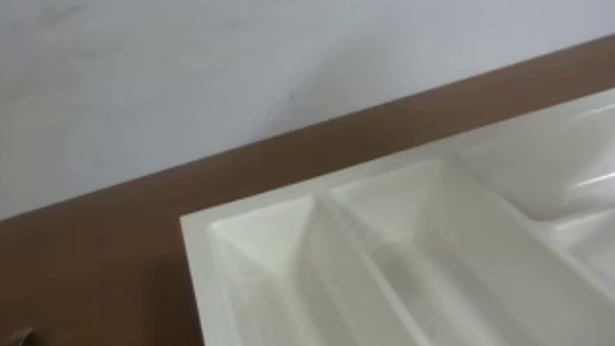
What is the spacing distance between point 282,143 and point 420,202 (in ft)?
0.722

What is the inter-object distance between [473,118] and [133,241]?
1.033 feet

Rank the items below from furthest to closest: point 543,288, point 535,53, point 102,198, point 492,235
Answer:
point 535,53, point 102,198, point 492,235, point 543,288

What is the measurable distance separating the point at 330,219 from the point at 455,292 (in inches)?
3.33

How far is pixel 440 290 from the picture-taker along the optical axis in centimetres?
39.6

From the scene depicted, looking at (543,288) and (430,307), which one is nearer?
(543,288)

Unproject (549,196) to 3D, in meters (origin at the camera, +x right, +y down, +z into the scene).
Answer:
(0.158, 0.017, 0.459)

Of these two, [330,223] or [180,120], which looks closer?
[330,223]

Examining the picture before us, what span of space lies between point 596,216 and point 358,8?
12.57 inches

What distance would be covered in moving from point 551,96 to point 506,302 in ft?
0.956

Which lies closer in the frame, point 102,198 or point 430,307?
point 430,307

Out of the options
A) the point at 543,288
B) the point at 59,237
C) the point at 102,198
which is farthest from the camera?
the point at 102,198

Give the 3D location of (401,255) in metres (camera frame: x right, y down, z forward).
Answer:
(0.060, 0.055, 0.433)

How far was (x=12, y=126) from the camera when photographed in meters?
0.573

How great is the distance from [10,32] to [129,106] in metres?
0.126

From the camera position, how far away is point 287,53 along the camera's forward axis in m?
0.621

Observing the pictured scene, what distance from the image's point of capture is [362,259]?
0.357 metres

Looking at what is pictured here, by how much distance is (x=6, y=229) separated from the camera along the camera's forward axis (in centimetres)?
58.3

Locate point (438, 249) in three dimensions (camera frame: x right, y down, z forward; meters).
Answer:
(0.083, 0.050, 0.432)

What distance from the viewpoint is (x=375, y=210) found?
1.419ft

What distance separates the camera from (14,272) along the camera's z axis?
50.7 centimetres

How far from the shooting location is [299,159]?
0.595 m

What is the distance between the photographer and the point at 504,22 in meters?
0.666
